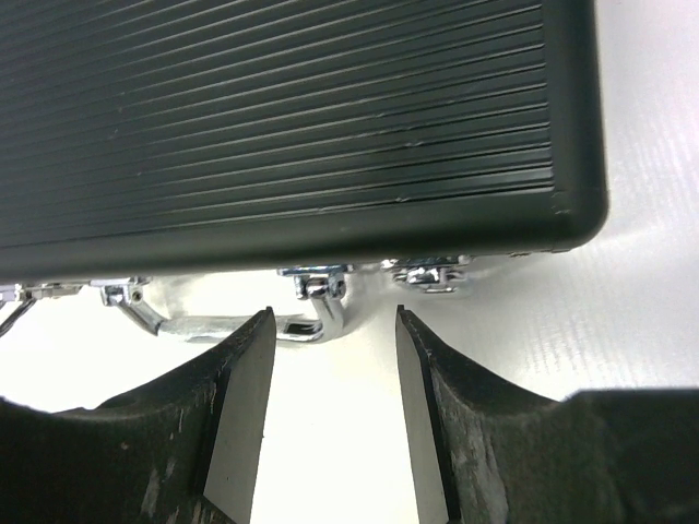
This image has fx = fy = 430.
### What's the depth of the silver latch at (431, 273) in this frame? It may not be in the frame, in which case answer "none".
5.7 inches, roughly.

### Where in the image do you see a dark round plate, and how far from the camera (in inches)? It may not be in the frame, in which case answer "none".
none

